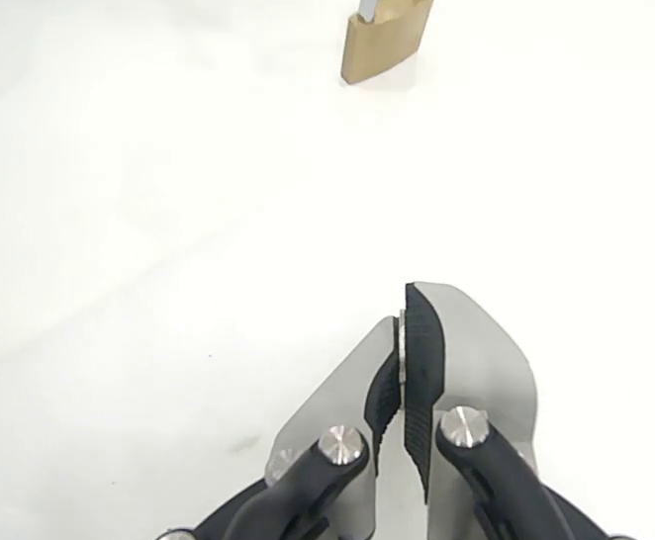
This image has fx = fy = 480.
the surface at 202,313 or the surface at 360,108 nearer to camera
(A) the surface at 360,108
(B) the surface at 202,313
B
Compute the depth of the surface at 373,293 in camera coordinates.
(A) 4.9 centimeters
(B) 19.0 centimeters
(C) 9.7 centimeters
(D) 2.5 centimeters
B
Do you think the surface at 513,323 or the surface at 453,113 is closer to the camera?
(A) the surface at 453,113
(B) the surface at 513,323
B
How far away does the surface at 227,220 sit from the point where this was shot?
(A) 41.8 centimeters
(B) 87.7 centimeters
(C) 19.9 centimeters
C
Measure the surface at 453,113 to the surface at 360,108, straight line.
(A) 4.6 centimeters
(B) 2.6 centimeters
A
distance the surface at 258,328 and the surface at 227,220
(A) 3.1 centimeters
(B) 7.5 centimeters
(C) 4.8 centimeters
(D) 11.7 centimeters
C
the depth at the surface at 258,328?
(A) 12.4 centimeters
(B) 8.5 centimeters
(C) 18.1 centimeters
C
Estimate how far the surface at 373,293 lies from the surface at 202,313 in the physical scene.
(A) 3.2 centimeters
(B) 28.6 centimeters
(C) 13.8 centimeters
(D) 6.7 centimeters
D
